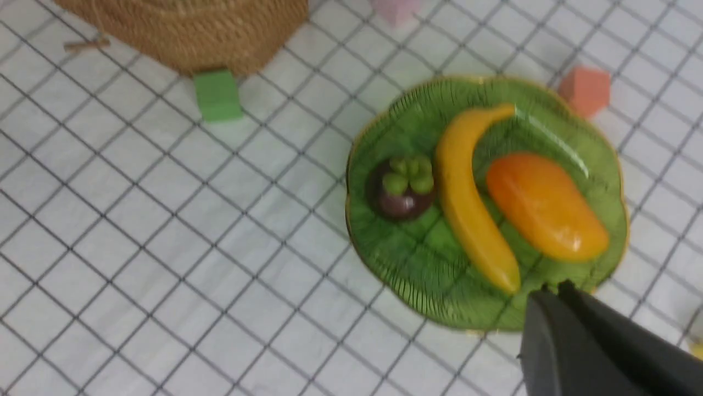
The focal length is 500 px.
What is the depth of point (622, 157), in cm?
50.6
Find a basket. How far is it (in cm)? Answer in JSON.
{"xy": [201, 34], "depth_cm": 41.1}
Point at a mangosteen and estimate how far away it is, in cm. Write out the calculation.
Position in the image: (401, 179)
Opposite edges: (369, 193), (433, 184)
Apparent size = sqrt((433 - 369)**2 + (193 - 184)**2) = 65 px
Actual size ~ 5.6 cm
Distance = focal length * actual size / apparent size = 500 * 5.6 / 65 = 43.1 cm
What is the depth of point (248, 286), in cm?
45.7
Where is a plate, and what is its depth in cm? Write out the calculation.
Position in the image: (411, 253)
Opposite edges: (346, 203), (625, 203)
Apparent size = 625 - 346 = 279 px
Actual size ~ 24.8 cm
Distance = focal length * actual size / apparent size = 500 * 24.8 / 279 = 44.4 cm
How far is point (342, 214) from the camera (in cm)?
47.8
